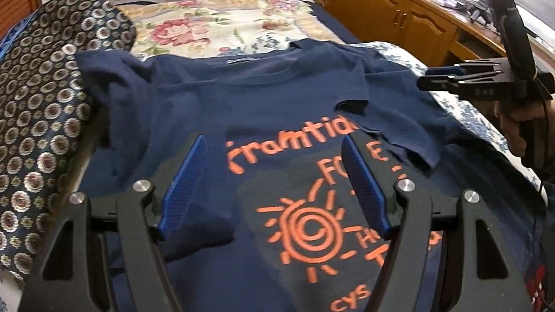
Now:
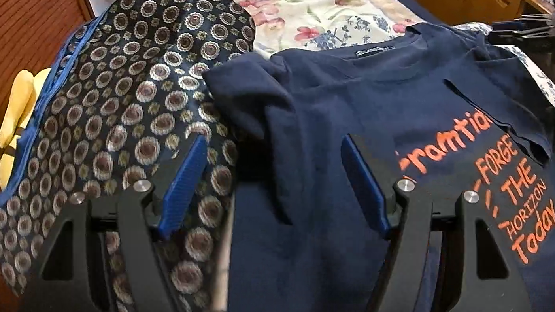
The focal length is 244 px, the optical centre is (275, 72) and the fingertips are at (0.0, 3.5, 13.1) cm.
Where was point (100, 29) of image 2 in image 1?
[30, 24]
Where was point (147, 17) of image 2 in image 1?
[60, 19]
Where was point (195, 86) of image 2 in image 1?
[76, 67]
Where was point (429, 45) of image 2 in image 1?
[300, 57]
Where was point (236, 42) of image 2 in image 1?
[114, 42]
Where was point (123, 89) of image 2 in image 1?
[34, 65]
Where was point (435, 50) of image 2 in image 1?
[305, 61]
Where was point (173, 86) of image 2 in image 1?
[62, 65]
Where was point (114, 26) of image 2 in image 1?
[39, 23]
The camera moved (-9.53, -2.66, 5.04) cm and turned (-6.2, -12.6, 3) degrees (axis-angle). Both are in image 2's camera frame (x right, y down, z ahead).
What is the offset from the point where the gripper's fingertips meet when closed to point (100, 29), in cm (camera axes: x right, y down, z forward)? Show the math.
Match in image 1: (30, 24)
Lens distortion: too large to triangulate
Depth by eye ≈ 18.1 cm
Right of the camera ≈ -16.2 cm
Down from the camera ≈ -4.0 cm
Offset = (right, down, depth) - fingertips = (-16.2, -4.0, 18.1) - (0.0, 3.5, 13.1) = (-16.2, -7.5, 5.0) cm
Is that point where the fingertips would close? no
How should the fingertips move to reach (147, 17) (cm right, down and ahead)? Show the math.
Match in image 1: (60, 19)
Lens distortion: too large to triangulate
Depth by eye ≈ 19.2 cm
Right of the camera ≈ -11.4 cm
Down from the camera ≈ -4.9 cm
Offset = (right, down, depth) - fingertips = (-11.4, -4.9, 19.2) - (0.0, 3.5, 13.1) = (-11.4, -8.4, 6.1) cm
Is that point where the fingertips would close? no
